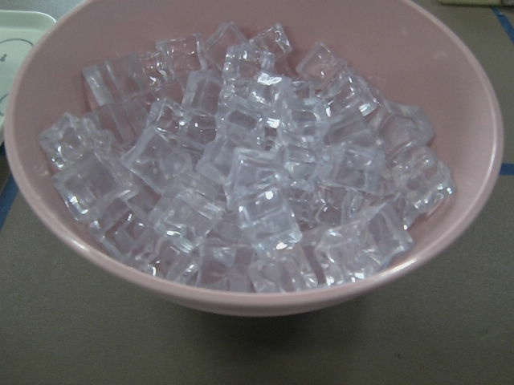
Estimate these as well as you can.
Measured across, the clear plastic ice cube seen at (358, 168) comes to 2.6 centimetres.
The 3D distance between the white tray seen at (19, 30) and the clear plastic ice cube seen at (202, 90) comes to 22.4 centimetres.
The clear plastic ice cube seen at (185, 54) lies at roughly 22.3 centimetres from the camera.
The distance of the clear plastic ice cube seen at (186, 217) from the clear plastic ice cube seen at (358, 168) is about 8.3 centimetres.
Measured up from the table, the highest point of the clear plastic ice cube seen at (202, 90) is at 5.6 centimetres.
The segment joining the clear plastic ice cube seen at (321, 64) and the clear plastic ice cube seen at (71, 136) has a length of 14.5 centimetres.
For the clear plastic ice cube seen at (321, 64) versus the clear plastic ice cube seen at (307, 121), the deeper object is the clear plastic ice cube seen at (321, 64).
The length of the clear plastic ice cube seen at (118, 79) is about 3.1 centimetres.
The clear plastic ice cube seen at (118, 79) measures 2.1 centimetres across.
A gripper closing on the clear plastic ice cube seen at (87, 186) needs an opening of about 2.7 centimetres.
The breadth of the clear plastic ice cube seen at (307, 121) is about 2.2 centimetres.
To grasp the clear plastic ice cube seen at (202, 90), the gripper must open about 1.9 centimetres.
